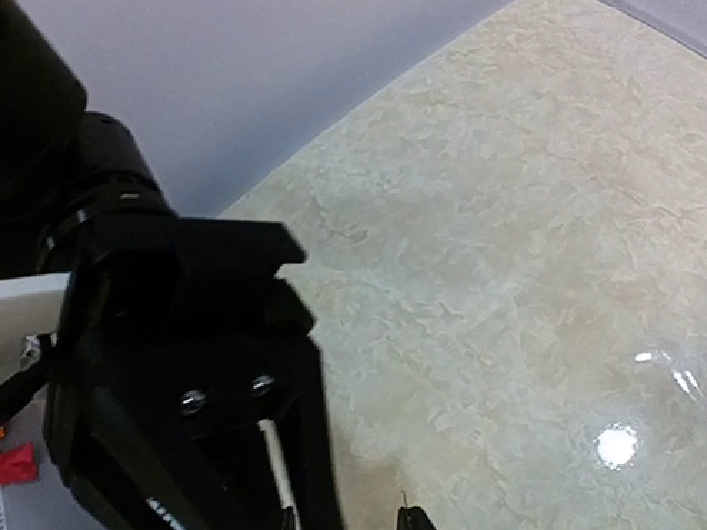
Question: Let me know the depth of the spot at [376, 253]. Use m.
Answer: About 0.505 m.

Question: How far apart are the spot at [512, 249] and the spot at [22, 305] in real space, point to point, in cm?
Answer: About 41.5 cm.

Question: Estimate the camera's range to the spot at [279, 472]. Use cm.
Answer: About 11.2 cm.

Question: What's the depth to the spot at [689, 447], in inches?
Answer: About 11.8 in.

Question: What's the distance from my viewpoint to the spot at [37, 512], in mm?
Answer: About 535 mm.

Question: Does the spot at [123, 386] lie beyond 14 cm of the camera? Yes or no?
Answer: No.

